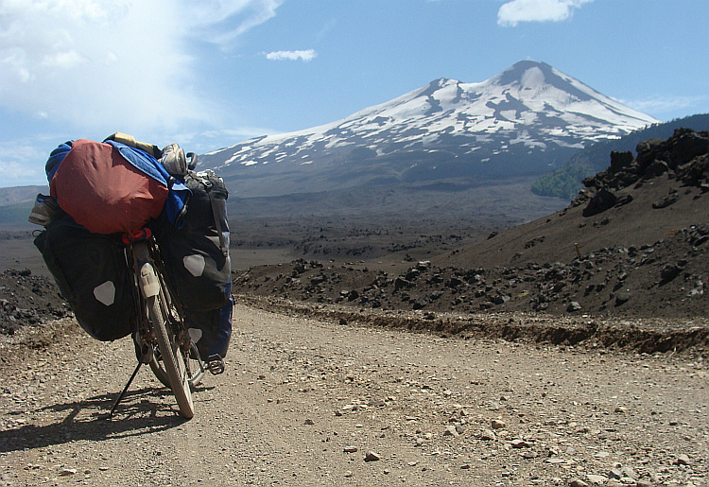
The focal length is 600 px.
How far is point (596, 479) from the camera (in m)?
3.047
